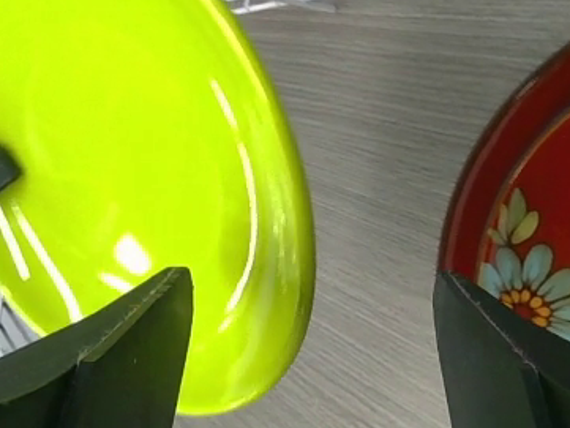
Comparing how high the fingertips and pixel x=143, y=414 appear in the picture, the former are higher.
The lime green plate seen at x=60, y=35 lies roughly 0.098 m from the fingertips.
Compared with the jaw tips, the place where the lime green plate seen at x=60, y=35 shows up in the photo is higher.
